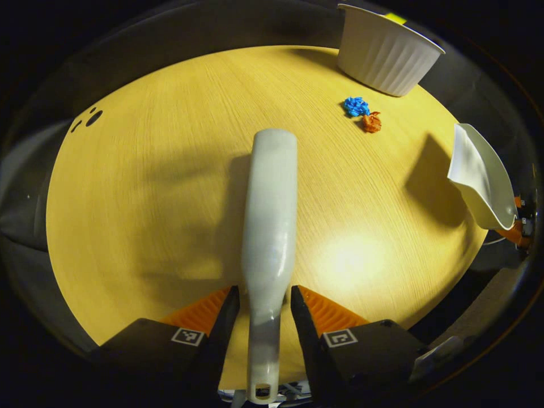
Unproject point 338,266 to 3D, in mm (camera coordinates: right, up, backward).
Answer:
(71, -74, -171)

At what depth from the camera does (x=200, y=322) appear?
0.247 feet

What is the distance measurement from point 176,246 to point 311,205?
15.0cm

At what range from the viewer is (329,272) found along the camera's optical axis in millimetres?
169

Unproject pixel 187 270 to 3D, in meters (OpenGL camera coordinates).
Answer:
(-0.087, -0.078, -0.161)

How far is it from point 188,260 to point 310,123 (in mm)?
234

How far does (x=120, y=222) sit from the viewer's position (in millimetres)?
169

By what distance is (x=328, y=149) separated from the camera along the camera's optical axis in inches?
7.92

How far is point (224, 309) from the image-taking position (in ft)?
0.312

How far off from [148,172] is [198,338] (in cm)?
21.3

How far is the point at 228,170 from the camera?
191 millimetres

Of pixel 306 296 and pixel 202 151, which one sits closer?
pixel 306 296

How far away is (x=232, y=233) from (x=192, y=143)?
136 mm

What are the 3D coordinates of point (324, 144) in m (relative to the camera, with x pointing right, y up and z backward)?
(0.065, 0.081, -0.203)

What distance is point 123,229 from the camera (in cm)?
16.7

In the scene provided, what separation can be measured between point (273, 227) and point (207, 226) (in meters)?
0.093

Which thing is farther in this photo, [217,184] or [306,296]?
[217,184]

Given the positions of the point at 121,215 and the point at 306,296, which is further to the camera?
the point at 121,215

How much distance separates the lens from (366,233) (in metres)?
0.183

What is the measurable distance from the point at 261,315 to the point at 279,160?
0.398 ft

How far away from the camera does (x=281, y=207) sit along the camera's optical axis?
0.115m
